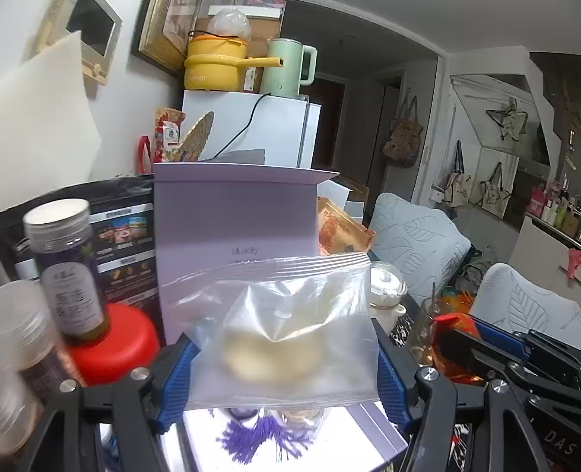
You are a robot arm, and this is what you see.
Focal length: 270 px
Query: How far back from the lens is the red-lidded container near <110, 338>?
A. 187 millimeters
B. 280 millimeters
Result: A
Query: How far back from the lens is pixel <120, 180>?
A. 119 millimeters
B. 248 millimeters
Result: B
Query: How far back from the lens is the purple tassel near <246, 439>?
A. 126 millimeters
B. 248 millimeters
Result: B
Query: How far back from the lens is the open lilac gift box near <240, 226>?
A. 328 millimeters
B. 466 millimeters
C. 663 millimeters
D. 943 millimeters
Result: A
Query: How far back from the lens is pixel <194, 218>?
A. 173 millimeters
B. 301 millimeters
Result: B
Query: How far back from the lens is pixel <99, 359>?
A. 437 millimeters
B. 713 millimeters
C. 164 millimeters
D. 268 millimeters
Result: C
